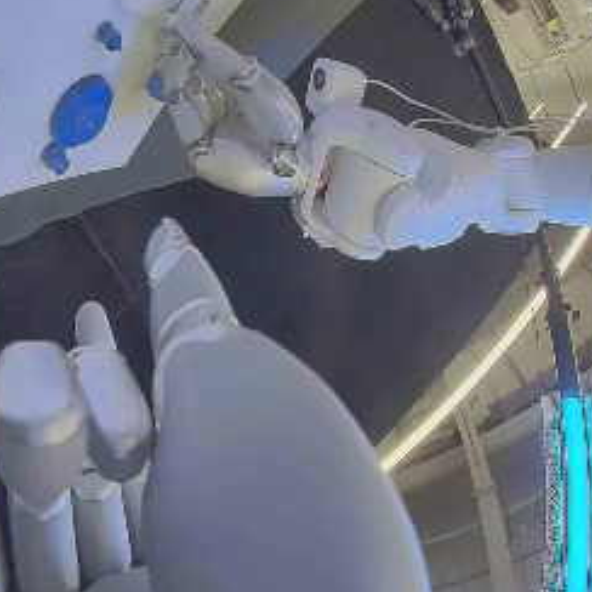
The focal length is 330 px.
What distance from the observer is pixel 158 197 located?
92.7 centimetres

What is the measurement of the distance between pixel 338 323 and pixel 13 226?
1042 millimetres

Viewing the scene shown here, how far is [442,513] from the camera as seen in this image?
2.576 meters

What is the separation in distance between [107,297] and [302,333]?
0.653 metres

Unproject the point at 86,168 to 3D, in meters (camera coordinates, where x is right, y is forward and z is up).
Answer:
(-0.229, 0.317, 0.129)

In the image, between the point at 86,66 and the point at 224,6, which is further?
the point at 224,6

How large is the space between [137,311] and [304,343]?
22.72 inches

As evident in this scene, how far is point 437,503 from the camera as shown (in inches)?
104.57

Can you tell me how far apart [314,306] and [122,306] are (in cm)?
63.4

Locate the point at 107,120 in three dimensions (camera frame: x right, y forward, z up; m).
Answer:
(-0.181, 0.288, 0.156)

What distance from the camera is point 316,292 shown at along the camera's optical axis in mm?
1142

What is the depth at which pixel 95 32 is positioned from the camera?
0.619 feet

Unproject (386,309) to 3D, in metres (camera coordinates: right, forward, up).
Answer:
(0.338, 1.228, -0.032)

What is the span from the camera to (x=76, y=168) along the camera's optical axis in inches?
11.75

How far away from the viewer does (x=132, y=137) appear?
361 millimetres

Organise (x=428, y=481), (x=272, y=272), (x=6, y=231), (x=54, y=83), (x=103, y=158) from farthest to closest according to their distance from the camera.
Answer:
(x=428, y=481), (x=272, y=272), (x=103, y=158), (x=6, y=231), (x=54, y=83)

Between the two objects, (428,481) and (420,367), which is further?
(428,481)

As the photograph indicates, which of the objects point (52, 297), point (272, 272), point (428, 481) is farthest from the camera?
point (428, 481)

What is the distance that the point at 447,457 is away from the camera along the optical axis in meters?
2.870

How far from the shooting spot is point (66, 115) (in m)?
0.208

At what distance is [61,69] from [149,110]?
0.170m

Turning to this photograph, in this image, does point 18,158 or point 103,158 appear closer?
point 18,158

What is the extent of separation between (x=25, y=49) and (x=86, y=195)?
0.841 ft
